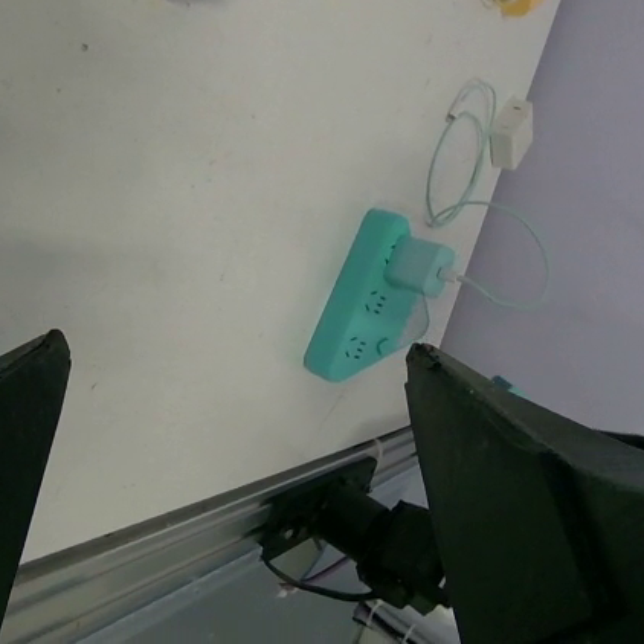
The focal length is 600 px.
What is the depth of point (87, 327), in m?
0.32
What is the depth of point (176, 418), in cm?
40.4
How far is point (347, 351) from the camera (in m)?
0.50
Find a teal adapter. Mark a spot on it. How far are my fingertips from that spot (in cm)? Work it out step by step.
Where the fingertips would meet: at (236, 352), depth: about 14.9 cm
Teal adapter: at (392, 269), depth: about 49.4 cm
Forward = object depth - fingertip depth = 49.4 - 14.9 = 34.5 cm
Right of the fingertips: about 11.6 cm
Down from the fingertips: about -2.8 cm
Total distance = sqrt(forward^2 + right^2 + down^2) = sqrt(34.5^2 + 11.6^2 + (-2.8)^2) = 36.5 cm
